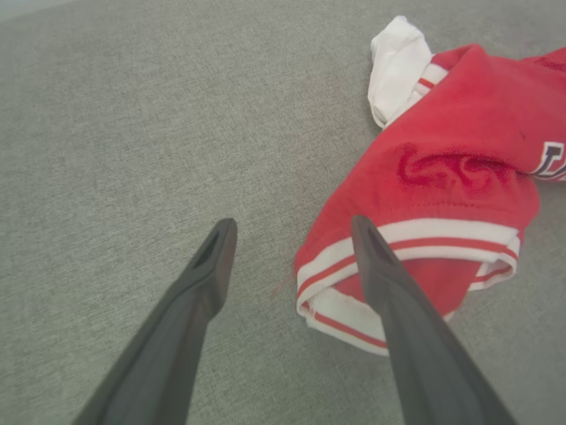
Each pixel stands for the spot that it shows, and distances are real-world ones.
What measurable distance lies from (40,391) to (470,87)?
10.00 inches

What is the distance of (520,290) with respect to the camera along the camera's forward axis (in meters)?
0.167

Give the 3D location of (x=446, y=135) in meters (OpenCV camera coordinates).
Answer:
(0.069, -0.033, 0.115)

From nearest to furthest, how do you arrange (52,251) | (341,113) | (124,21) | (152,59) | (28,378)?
(28,378), (52,251), (341,113), (152,59), (124,21)

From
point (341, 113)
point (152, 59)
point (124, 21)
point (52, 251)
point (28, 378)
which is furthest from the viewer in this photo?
point (124, 21)

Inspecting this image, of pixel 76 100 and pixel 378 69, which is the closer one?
pixel 378 69

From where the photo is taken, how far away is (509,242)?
0.349 ft

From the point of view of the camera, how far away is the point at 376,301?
0.079 m

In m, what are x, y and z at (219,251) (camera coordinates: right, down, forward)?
(-0.018, 0.011, 0.087)

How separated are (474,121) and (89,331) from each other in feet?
0.691

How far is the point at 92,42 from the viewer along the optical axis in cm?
24.1

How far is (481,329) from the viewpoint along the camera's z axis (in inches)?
6.31

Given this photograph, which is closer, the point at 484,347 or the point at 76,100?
the point at 484,347

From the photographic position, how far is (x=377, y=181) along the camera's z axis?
0.401 ft

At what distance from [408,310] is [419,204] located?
6.1 cm

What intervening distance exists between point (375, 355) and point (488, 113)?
134 mm

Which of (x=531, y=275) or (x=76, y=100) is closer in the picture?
(x=531, y=275)

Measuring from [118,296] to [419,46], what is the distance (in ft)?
0.763

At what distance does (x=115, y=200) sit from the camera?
7.10 inches

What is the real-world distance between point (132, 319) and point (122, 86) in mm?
165

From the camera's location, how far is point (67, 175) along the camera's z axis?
18.8 centimetres

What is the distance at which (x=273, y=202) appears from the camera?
0.179m

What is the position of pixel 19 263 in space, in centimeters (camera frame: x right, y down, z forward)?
(-14.5, 2.8, 16.7)
